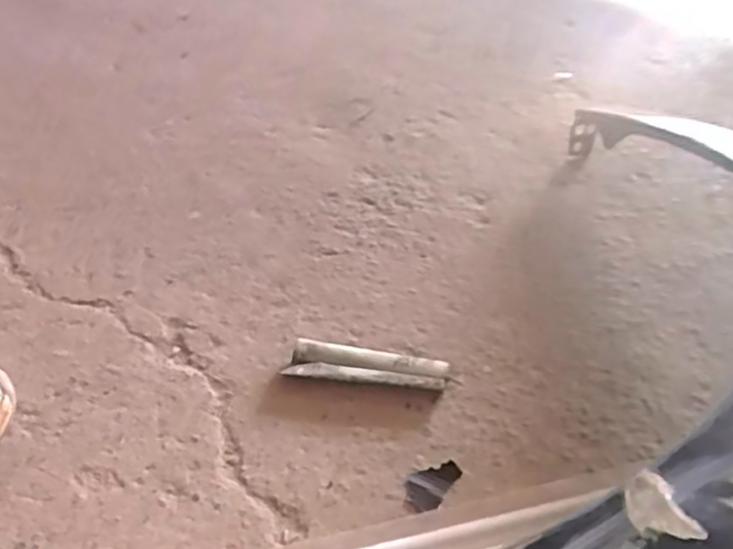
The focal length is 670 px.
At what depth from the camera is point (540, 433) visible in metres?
0.554

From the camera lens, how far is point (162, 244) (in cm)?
73.0

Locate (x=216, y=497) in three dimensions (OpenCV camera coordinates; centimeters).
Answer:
(-11.3, 16.8, 50.6)

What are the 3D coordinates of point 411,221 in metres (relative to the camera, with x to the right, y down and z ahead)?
(0.052, -0.061, 0.778)

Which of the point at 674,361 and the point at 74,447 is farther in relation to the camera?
the point at 674,361

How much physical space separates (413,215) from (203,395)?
0.334 m

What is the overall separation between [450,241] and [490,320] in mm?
131

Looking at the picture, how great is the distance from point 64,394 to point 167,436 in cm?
11.0

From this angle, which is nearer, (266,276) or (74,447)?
(74,447)

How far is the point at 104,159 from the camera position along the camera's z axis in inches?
34.43

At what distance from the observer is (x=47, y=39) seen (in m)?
1.080

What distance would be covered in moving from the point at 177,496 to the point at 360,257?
1.043 ft

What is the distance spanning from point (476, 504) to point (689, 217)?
18.53 inches

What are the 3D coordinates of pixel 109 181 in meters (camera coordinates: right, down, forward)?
(-0.321, -0.116, 0.837)

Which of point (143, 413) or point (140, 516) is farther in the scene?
point (143, 413)

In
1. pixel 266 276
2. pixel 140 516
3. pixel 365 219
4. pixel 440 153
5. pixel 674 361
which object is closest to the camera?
pixel 140 516

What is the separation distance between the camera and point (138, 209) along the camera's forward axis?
0.782 m

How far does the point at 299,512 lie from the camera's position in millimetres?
497

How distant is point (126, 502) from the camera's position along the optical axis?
0.502 metres

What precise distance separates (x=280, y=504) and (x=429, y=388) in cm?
15.9

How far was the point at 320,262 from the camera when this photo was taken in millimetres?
718

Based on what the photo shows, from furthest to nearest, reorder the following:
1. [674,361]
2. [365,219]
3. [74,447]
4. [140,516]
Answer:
[365,219] > [674,361] > [74,447] > [140,516]

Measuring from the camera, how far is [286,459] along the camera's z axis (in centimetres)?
53.4
